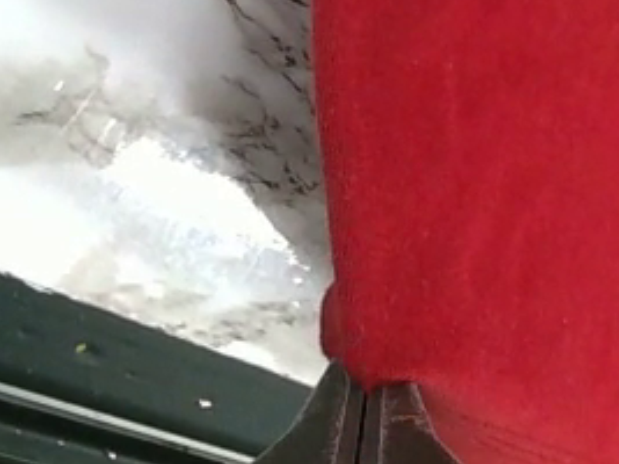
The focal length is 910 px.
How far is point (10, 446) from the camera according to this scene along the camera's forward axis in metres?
0.26

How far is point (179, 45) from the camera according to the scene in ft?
0.74

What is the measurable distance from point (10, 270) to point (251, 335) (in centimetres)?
6.8

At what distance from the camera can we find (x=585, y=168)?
0.25 metres

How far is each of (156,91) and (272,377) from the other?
0.10m

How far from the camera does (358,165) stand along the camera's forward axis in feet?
0.74

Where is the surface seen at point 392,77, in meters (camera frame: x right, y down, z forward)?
(0.021, -0.037, 0.222)

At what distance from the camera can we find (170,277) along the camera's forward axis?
0.25 m

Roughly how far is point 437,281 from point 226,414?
0.300 feet

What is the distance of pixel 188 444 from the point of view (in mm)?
289

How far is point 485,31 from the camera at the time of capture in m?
0.23

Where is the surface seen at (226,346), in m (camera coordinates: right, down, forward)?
(-0.023, 0.033, 0.264)

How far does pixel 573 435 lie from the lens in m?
0.27

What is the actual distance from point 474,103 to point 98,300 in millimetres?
110

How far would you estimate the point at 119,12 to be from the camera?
8.60 inches

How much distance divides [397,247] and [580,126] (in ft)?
0.20

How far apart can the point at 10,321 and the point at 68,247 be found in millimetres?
33

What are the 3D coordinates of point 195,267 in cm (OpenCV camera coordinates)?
(-3.0, 1.0, 25.1)

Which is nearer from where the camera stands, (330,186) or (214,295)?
(330,186)

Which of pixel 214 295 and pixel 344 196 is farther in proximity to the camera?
pixel 214 295
